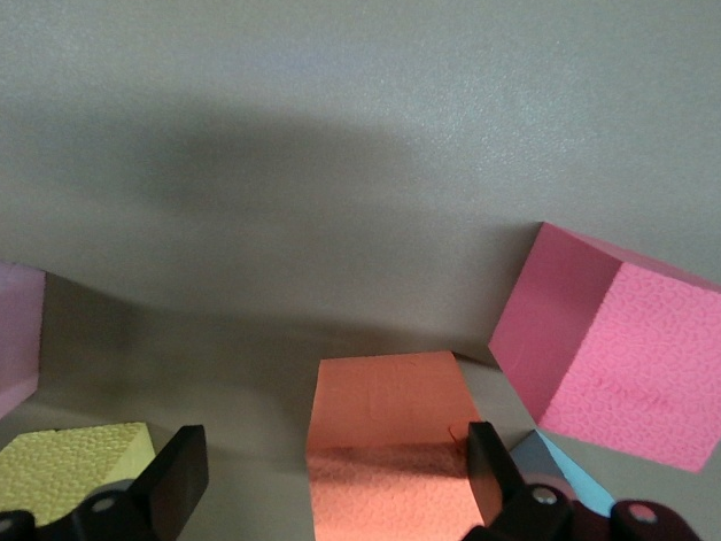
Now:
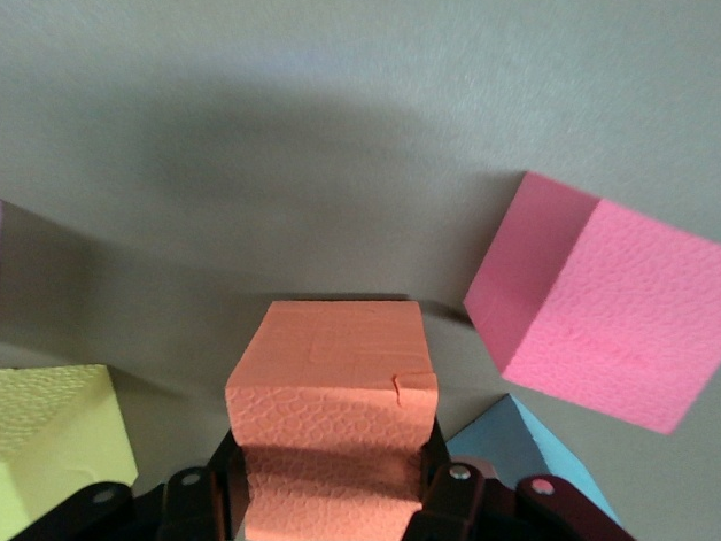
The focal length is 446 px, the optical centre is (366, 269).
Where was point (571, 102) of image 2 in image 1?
[581, 159]
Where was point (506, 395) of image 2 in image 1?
[533, 431]
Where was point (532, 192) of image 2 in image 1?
[550, 244]
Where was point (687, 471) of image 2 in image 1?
[711, 497]
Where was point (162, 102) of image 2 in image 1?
[199, 175]
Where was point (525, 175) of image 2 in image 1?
[542, 225]
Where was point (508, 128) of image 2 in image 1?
[524, 184]
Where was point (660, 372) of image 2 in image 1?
[687, 415]
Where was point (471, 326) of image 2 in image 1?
[497, 369]
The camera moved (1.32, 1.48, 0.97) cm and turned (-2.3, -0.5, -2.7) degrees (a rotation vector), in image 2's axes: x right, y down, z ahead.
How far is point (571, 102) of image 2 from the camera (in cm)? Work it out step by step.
Same point in image 1: (581, 159)
Lens distortion: small
Corrected for the turn = (581, 159) rotated by (2.3, 0.5, 2.7) degrees = (594, 150)
Disparity in y = 150 - 102 = 48 px
Pixels from centre = 150 - 269 = -119 px
Depth = (focal length × move down - pixels from centre × move ahead) / disparity = (446 × 1.48 - (-119) × 0.97) / 48 = (660.08 - (-115.43)) / 48 = 775.51 / 48 = 16.2 cm
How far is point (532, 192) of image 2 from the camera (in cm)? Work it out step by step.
Same point in image 1: (550, 244)
Lens distortion: small
Corrected for the turn = (550, 244) rotated by (2.3, 0.5, 2.7) degrees = (556, 235)
Disparity in y = 235 - 192 = 43 px
Pixels from centre = 235 - 269 = -34 px
Depth = (focal length × move down - pixels from centre × move ahead) / disparity = (446 × 1.48 - (-34) × 0.97) / 43 = (660.08 - (-32.98)) / 43 = 693.06 / 43 = 16.1 cm
